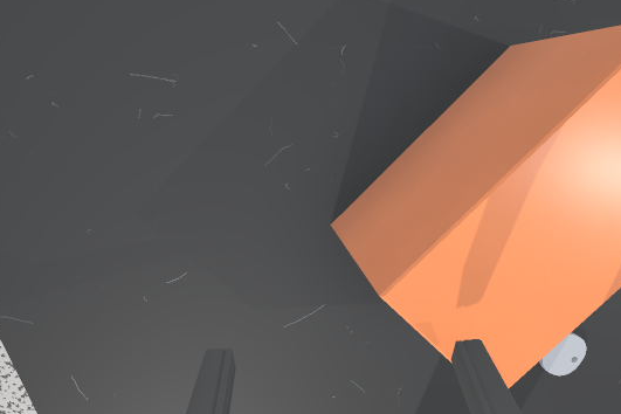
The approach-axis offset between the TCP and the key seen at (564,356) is 6.7 centimetres.
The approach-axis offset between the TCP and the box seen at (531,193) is 2.5 centimetres.
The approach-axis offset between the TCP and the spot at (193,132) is 8.6 centimetres.
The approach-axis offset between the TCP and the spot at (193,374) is 4.7 centimetres.
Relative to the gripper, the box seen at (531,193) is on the right.
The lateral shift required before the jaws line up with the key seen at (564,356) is 13.9 centimetres to the right.
